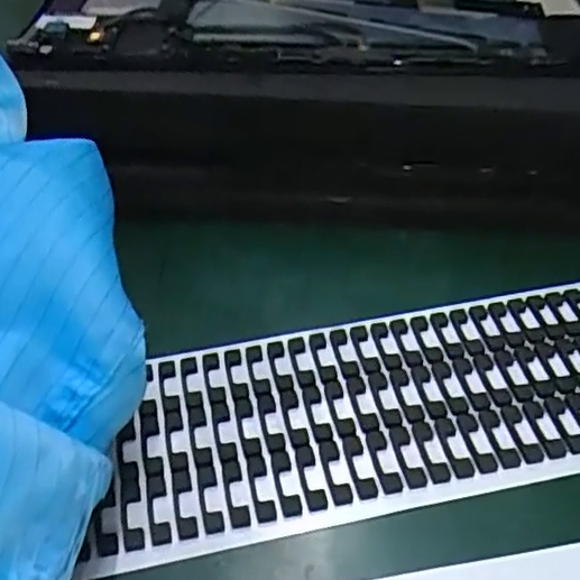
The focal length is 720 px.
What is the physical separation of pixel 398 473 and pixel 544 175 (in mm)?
131

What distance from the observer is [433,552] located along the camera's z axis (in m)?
0.182

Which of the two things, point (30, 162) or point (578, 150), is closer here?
point (30, 162)

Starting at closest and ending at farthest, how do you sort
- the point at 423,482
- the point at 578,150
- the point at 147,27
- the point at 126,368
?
the point at 126,368
the point at 423,482
the point at 578,150
the point at 147,27

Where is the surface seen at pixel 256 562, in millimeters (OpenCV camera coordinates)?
(-9, 70, 181)

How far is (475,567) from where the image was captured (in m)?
0.178

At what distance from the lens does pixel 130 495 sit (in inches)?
7.67

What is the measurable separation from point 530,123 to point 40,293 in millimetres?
172

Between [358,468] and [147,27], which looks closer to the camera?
[358,468]

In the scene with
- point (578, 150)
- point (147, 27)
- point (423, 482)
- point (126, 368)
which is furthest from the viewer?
point (147, 27)

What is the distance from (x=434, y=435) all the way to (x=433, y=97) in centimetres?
11.4

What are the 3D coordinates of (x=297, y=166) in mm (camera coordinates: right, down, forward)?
(3, -46, 271)

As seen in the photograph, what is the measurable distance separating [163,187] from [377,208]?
0.083 m

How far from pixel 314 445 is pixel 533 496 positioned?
62 millimetres

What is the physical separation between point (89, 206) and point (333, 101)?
0.107m

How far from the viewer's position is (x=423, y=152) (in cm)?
26.1

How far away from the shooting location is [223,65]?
26.5cm

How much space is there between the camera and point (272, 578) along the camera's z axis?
6.98 inches

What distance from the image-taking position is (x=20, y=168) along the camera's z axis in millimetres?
181

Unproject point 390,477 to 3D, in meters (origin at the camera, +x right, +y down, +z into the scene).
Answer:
(0.028, 0.052, 0.196)

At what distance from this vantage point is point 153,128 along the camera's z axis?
26.9cm

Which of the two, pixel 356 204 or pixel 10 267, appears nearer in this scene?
pixel 10 267

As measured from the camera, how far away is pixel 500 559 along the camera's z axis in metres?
0.180
